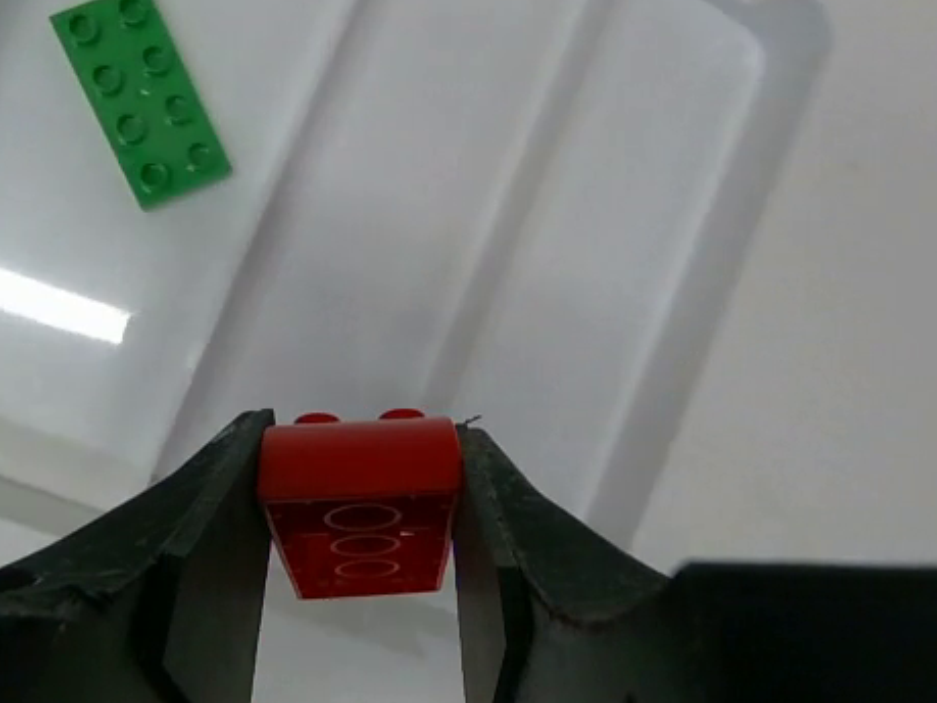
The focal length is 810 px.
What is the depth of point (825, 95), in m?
0.326
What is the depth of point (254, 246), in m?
0.271
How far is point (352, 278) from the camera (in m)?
0.280
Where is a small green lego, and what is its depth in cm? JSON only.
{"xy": [117, 41], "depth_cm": 24.7}
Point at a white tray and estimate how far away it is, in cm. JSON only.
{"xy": [507, 129], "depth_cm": 29.1}
